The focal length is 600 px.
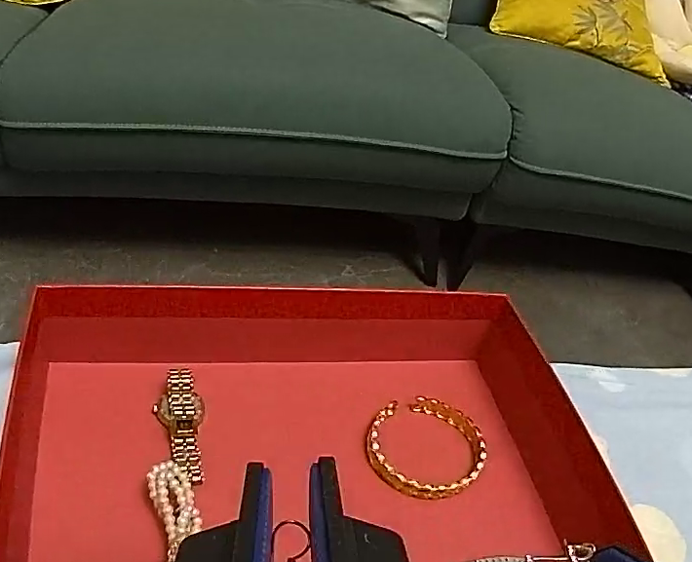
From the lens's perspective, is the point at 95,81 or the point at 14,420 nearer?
the point at 14,420

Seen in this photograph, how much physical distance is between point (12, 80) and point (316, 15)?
470 mm

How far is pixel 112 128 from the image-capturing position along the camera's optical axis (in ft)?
2.25

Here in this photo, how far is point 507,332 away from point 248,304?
0.14m

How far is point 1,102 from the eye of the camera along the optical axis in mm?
648

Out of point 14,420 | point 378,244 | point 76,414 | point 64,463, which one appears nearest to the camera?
point 14,420

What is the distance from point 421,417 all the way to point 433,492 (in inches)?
1.88

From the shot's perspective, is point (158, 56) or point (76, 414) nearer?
point (76, 414)

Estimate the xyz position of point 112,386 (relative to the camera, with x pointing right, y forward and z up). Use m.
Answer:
(-0.110, 0.267, -0.049)

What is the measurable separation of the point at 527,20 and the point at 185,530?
1.16 metres

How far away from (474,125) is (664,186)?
36.7 centimetres

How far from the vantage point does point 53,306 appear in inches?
9.79

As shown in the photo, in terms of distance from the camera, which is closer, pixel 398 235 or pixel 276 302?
pixel 276 302

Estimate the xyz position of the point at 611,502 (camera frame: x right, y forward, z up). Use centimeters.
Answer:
(11.4, 22.5, -9.0)

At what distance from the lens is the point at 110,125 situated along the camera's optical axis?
682 mm

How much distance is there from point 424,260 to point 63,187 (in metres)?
0.60

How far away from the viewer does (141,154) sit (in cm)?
71.3

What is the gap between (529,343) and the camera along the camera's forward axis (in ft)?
0.96

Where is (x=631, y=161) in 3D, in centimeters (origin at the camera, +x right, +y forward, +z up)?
(45.7, 88.0, 19.7)

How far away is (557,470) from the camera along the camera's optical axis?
262mm

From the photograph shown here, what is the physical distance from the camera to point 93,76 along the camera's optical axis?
0.67 m

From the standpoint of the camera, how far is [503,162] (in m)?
0.85

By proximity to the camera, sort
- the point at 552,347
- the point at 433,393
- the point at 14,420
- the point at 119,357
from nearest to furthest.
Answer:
the point at 14,420 → the point at 119,357 → the point at 433,393 → the point at 552,347
